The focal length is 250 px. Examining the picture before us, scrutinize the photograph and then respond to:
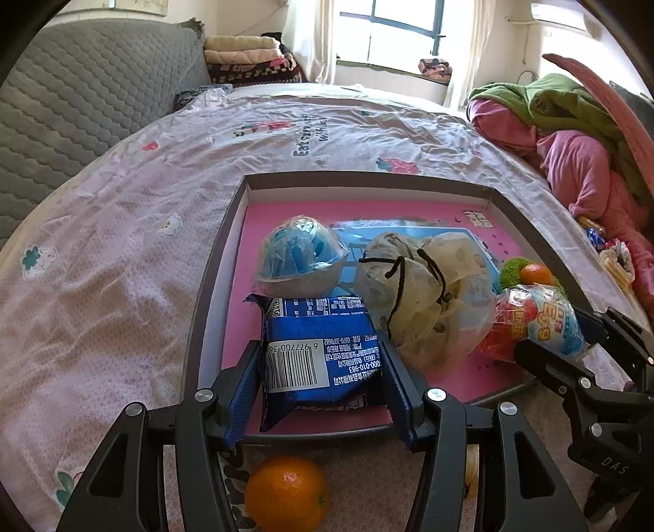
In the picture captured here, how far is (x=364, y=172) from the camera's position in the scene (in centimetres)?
24.5

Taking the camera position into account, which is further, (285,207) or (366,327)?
(285,207)

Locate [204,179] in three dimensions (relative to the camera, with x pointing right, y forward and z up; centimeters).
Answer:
(-14.5, 26.7, 12.5)

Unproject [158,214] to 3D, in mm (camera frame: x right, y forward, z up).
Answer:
(-172, 217, 70)

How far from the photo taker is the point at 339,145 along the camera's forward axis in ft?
1.207

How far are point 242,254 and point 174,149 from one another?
315mm

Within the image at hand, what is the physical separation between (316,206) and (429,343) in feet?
0.562

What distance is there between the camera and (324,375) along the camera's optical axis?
102 millimetres

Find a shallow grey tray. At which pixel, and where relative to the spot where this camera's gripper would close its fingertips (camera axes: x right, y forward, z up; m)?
(213, 262), offset (-0.070, 0.020, 0.047)

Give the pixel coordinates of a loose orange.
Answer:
(286,493)

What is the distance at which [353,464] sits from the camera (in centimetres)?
9.9

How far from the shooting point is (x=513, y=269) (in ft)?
0.533

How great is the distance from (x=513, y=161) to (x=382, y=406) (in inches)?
30.71

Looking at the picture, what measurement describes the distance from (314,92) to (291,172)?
0.992 meters

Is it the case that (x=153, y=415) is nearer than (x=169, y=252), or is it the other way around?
(x=153, y=415)

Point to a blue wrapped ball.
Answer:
(301, 258)

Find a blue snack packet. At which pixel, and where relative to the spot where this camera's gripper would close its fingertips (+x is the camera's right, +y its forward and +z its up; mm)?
(323,352), offset (0, -24, 4)

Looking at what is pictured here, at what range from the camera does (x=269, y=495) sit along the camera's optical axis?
0.222ft

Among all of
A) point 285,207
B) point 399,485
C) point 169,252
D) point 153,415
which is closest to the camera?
point 153,415

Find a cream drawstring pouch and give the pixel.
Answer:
(425, 282)

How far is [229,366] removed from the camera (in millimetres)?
130

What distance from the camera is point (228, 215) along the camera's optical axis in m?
0.185
